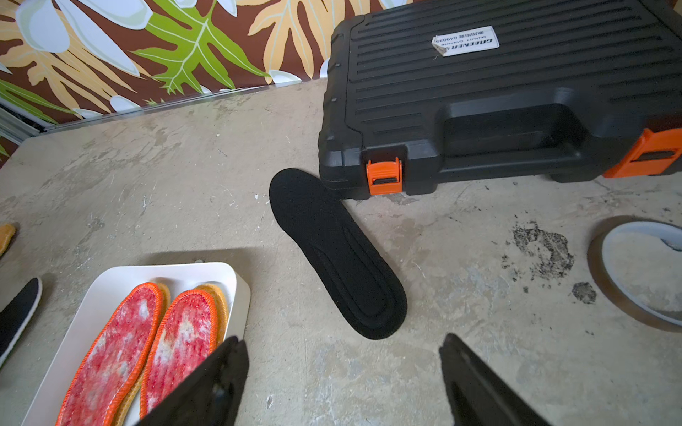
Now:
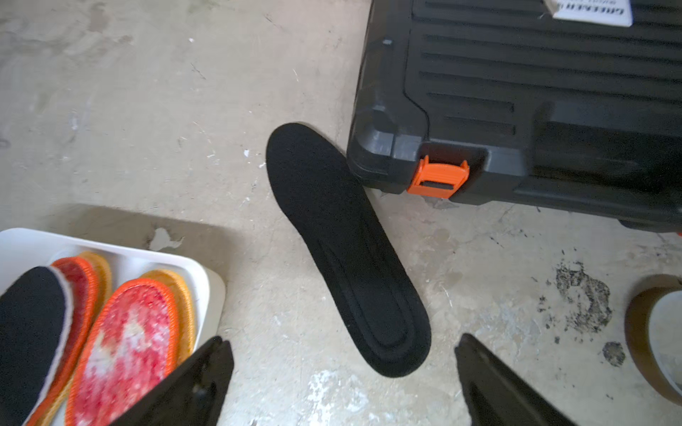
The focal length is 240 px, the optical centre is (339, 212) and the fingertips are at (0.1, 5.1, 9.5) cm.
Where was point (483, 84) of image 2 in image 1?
[399, 107]
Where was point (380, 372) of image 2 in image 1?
[368, 337]
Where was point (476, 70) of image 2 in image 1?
[393, 100]
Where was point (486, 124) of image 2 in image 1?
[402, 129]
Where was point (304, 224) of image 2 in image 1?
[299, 235]
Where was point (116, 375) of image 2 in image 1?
[174, 362]
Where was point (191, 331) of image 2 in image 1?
[225, 325]
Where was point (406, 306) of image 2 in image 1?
[384, 283]
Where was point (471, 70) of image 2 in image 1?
[390, 100]
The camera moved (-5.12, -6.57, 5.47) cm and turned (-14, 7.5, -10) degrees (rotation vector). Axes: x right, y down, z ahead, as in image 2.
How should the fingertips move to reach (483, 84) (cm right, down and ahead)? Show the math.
Same point in image 1: (399, 107)
Lens distortion: small
With the camera's turn undone = (399, 107) rotated by (14, -7.5, 10) degrees = (397, 44)
Parallax in x = 397 − 483 = -86 px
Pixels from centre = 397 − 339 = 58 px
Depth = (focal length × move right − pixels from centre × move ahead) ÷ parallax = (240 × (-5.12) − 58 × 5.47) ÷ (-86) = (-1228.8 − 317.26) ÷ (-86) = -1546.06 ÷ (-86) = 18.0 cm
Right of the camera ≈ 10.8 cm
Down from the camera ≈ -9.0 cm
Offset = (right, down, depth) − fingertips = (10.8, -9.0, 18.0) − (0.1, 5.1, 9.5) = (10.7, -14.1, 8.5) cm
Is that point where the fingertips would close? no
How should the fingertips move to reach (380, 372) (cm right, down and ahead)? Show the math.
Same point in image 1: (368, 337)
Lens distortion: small
With the camera's turn undone = (368, 337) rotated by (14, -7.5, 10) degrees = (320, 270)
Parallax in y = 270 − 372 = -102 px
Pixels from centre = 270 − 212 = 58 px
Depth = (focal length × move down − pixels from centre × move ahead) ÷ parallax = (240 × (-6.57) − 58 × 5.47) ÷ (-102) = (-1576.8 − 317.26) ÷ (-102) = -1894.06 ÷ (-102) = 18.6 cm
Right of the camera ≈ 3.2 cm
Down from the camera ≈ 11.6 cm
Offset = (right, down, depth) − fingertips = (3.2, 11.6, 18.6) − (0.1, 5.1, 9.5) = (3.1, 6.5, 9.1) cm
Is that point where the fingertips would close? no
